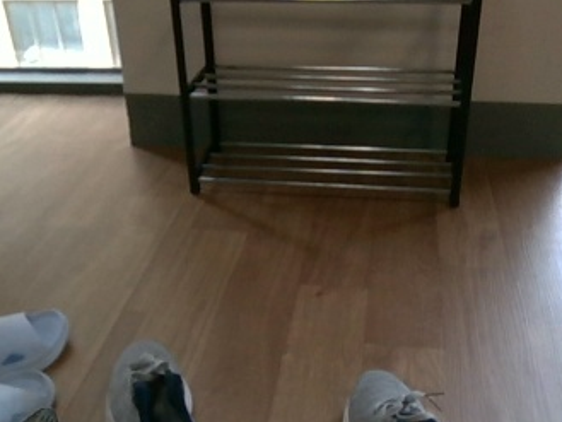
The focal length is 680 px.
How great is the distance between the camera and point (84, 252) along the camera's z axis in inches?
42.21

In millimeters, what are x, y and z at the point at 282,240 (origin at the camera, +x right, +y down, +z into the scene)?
(3, 49, 1106)

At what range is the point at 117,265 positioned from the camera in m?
1.038

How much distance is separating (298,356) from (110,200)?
533 millimetres

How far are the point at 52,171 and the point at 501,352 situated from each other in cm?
90.4

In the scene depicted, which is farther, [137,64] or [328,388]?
[137,64]

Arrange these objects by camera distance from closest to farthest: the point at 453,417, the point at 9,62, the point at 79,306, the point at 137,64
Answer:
the point at 453,417
the point at 79,306
the point at 137,64
the point at 9,62

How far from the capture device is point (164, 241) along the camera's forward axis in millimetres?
1101

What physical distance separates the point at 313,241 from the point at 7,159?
0.677m

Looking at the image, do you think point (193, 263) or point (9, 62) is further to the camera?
point (9, 62)

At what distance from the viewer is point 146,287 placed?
984 mm

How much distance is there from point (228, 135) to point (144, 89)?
0.185 meters

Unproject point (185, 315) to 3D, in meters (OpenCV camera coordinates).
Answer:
(-0.132, 0.145, 0.931)

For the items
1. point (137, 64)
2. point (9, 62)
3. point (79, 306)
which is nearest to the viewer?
point (79, 306)

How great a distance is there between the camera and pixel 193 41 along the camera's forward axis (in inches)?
51.36

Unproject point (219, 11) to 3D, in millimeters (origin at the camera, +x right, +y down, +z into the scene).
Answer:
(-112, -361, 1280)

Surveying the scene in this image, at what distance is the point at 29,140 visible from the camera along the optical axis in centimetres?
145.4

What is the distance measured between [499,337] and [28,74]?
1376 mm

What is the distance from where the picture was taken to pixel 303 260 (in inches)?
41.21

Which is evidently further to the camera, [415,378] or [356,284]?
[356,284]

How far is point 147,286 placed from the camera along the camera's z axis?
3.244 feet

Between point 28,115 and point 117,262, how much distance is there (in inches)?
27.29

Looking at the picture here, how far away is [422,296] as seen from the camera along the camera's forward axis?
0.960 metres
